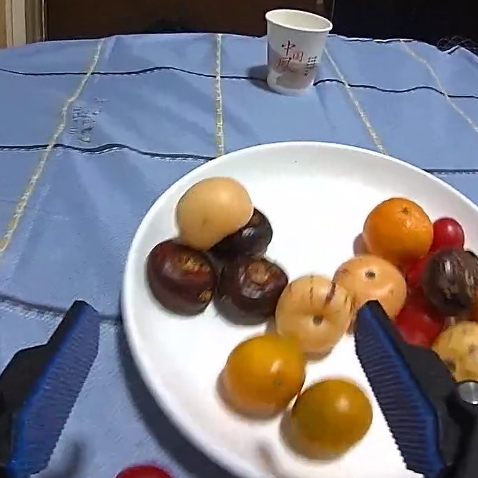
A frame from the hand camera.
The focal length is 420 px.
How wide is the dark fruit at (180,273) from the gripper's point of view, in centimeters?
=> about 3.9 cm
